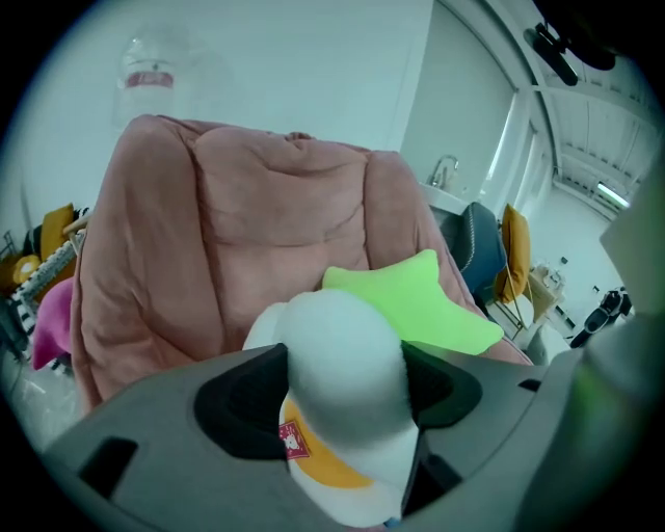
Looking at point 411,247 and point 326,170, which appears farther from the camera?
point 411,247

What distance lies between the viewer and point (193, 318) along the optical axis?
0.505 feet

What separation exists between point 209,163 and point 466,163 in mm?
1529

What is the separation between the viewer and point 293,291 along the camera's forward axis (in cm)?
29.9

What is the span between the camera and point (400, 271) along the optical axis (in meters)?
0.244

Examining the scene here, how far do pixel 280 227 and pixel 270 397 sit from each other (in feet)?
0.830

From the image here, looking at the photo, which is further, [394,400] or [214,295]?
[214,295]

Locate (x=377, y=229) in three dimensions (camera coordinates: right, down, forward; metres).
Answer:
(0.097, -0.093, 0.370)

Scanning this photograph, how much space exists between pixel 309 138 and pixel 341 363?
1.251 feet

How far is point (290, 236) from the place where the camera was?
0.285 metres

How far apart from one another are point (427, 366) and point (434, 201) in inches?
17.39

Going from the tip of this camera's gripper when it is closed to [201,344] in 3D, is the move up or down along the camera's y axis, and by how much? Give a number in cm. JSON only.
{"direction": "down", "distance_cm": 4.8}

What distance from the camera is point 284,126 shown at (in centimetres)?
50.2

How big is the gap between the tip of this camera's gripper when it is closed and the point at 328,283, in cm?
20.8

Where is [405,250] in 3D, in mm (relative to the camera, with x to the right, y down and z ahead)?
(155, -38, 343)

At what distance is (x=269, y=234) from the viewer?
0.257 metres

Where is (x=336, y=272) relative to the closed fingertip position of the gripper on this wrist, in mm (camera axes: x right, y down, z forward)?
(-11, -42, 208)

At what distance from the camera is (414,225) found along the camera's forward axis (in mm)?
337

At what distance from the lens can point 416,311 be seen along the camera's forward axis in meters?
0.191

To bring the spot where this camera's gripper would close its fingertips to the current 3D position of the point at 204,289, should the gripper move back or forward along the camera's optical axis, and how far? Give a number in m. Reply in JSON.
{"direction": "forward", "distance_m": 0.068}

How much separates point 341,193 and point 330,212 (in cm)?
4.7

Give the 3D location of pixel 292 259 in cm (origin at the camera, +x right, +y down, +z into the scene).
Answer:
(-8.9, -1.6, 30.2)

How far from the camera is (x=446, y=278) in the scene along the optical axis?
1.017 ft

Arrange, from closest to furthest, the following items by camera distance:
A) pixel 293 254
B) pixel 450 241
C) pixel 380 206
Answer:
pixel 293 254 < pixel 380 206 < pixel 450 241

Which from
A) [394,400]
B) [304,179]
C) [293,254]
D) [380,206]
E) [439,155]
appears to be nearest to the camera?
[394,400]

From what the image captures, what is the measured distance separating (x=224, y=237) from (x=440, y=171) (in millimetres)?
1154

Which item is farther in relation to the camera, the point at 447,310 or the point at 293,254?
the point at 293,254
